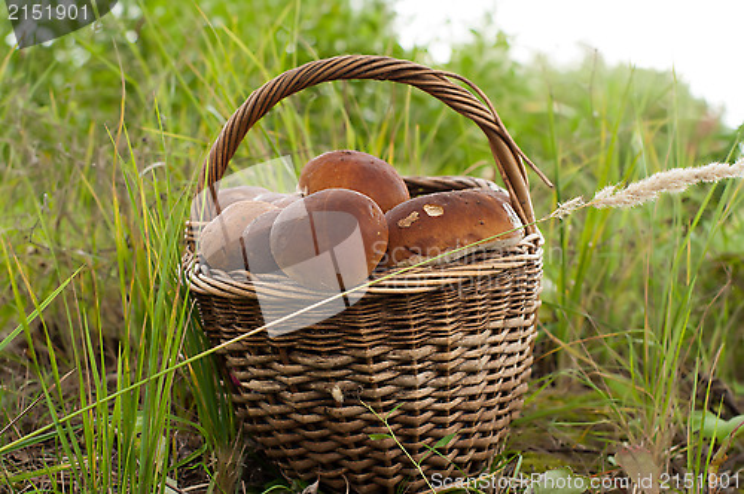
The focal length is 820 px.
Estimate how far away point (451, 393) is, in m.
0.660
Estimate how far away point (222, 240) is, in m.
0.659
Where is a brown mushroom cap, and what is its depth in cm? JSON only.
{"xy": [450, 225], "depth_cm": 65.5}
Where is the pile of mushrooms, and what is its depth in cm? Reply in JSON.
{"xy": [347, 225], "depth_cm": 62.7}
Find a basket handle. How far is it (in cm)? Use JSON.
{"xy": [393, 73], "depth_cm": 67.9}
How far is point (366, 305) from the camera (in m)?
0.606
